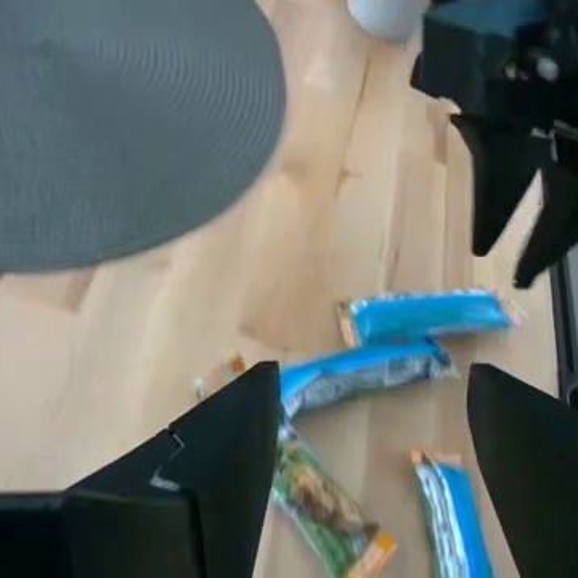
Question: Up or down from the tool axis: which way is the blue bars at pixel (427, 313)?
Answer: Down

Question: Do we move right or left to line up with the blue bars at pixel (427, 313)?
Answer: Right

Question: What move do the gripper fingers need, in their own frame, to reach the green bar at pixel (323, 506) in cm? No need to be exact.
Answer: 1 centimetre left / 13 centimetres down / 11 centimetres forward

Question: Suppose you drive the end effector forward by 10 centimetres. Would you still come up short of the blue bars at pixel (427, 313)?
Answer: Yes

